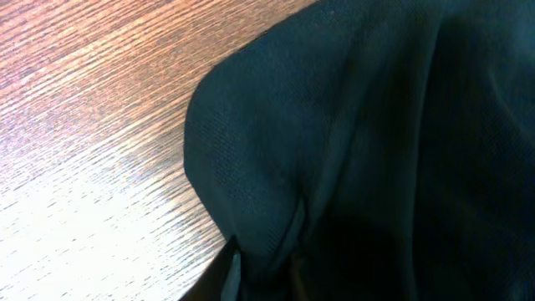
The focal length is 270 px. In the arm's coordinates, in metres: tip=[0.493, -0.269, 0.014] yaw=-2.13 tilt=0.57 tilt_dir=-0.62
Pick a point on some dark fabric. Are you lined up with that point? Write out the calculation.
Dark fabric: at (359, 145)
Where the gripper would land: (265, 244)
Offset right in the picture ~ 0.041 m
Offset up in the picture ~ 0.039 m
Picture right, in the arm's axes = (cos(yaw), sin(yaw)) = (cos(-2.13), sin(-2.13)) = (-0.531, -0.848)
Picture up, in the arm's axes = (-sin(yaw), cos(yaw)) = (0.848, -0.531)
Move = offset right * picture right + offset up * picture up = 0.041 * (-0.531, -0.848) + 0.039 * (0.848, -0.531) = (0.011, -0.055) m
Goal = tip + move = (0.493, -0.269) + (0.011, -0.055) = (0.504, -0.324) m
Length of the move = sqrt(0.011**2 + (-0.055)**2) = 0.056 m
Lined up (within 0.02 m)? 0.056 >= 0.02, so no
